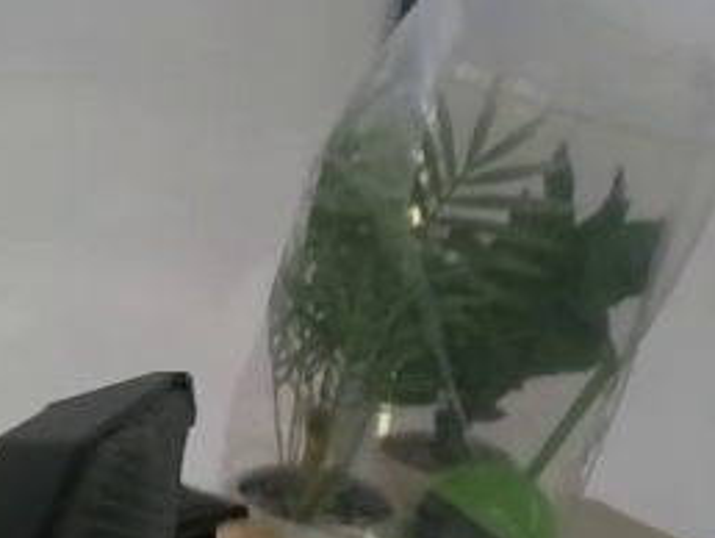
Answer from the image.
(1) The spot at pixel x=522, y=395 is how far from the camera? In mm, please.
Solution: approximately 552 mm
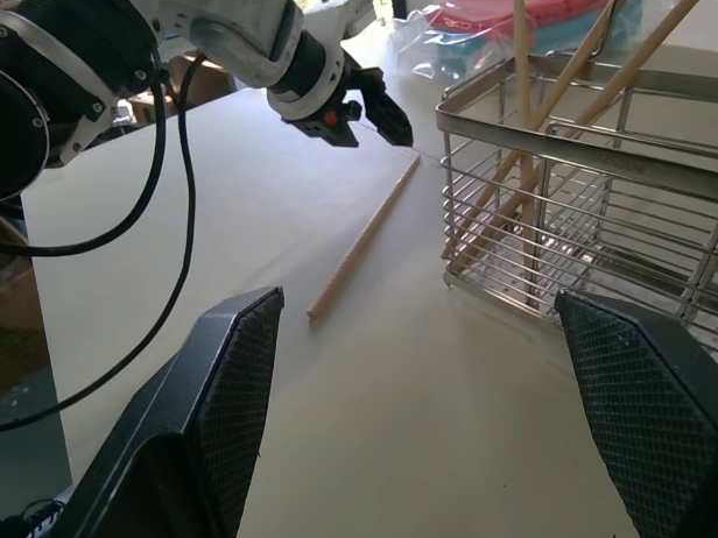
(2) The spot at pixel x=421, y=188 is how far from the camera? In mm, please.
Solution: approximately 449 mm
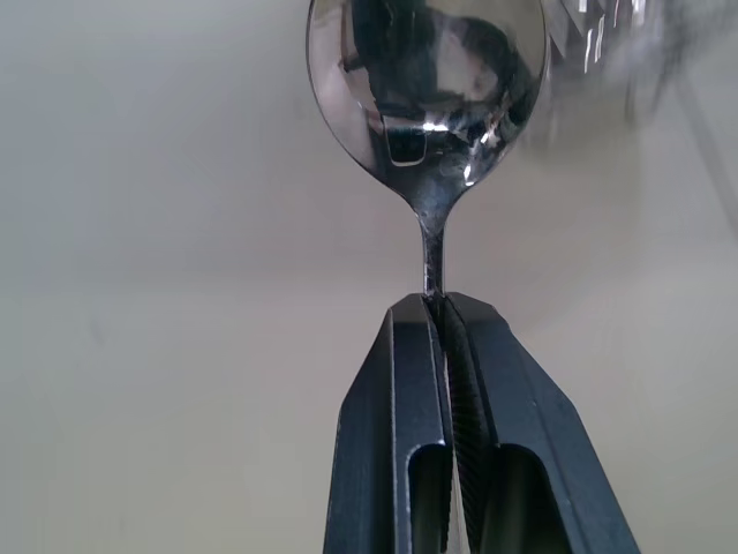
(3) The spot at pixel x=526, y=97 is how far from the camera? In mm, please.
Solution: approximately 104 mm
